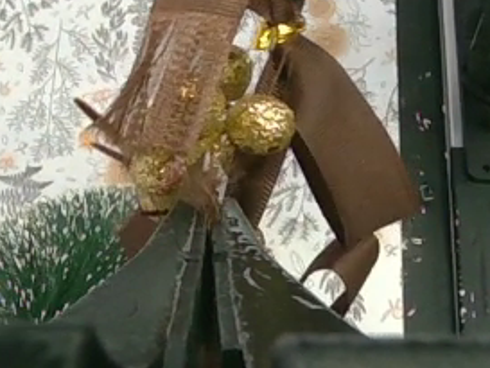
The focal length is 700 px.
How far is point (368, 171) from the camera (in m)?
0.151
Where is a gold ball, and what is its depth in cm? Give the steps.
Pixel: (259, 124)
Edge pixels: (227, 124), (295, 124)
Size in the image = 295 - 227 = 68 px
Real size ≈ 1.4 cm
Distance from the camera = focal length × real size / size in the image = 700 × 1.4 / 68 = 14.4 cm
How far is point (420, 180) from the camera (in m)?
0.598
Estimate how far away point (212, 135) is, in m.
0.134
